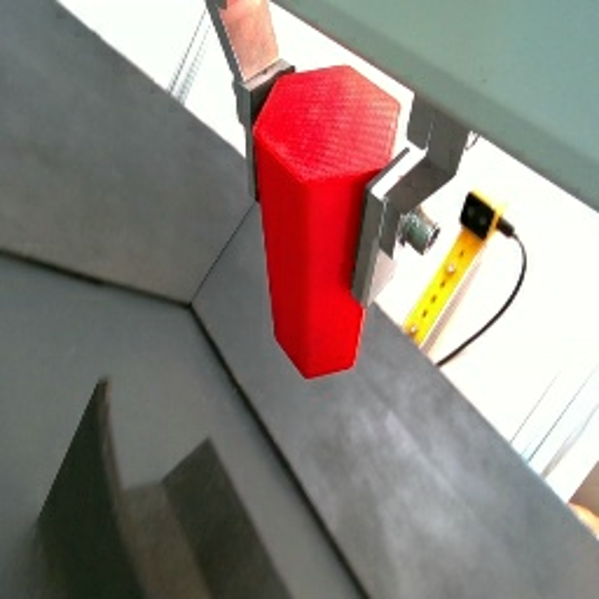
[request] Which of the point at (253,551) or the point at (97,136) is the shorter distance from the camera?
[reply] point at (253,551)
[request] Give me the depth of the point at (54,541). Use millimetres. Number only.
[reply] 187
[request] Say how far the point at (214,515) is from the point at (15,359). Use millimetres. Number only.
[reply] 164
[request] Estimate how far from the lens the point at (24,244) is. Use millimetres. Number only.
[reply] 331
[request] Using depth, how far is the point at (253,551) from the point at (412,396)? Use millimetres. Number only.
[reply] 248
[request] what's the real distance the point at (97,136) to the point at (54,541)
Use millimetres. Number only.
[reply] 320
